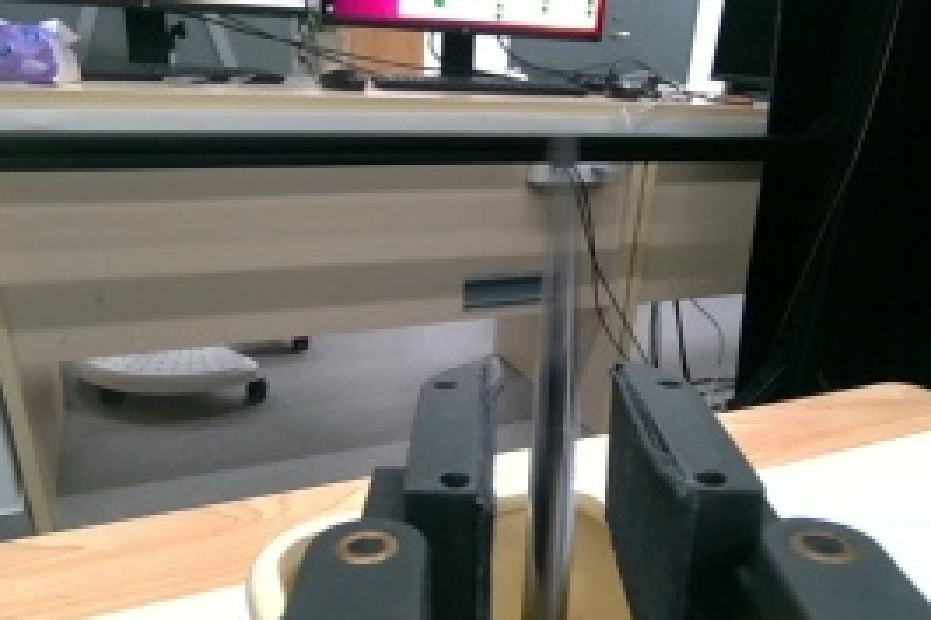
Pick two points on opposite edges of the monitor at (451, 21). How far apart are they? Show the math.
Actual span ≈ 58.5 cm
Endpoints: (334, 21), (600, 21)
Apparent span = 600 − 334 = 266 px
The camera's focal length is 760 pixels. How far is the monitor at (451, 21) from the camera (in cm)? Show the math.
Depth = focal length × actual span / apparent span = 760 × 58.5 / 266 = 167.1 cm
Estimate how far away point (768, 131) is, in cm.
128.3
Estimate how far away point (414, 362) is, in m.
2.183
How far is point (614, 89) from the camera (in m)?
1.563
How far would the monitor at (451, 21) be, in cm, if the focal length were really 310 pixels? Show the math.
Depth = focal length × actual span / apparent span = 310 × 58.5 / 266 = 68.2 cm
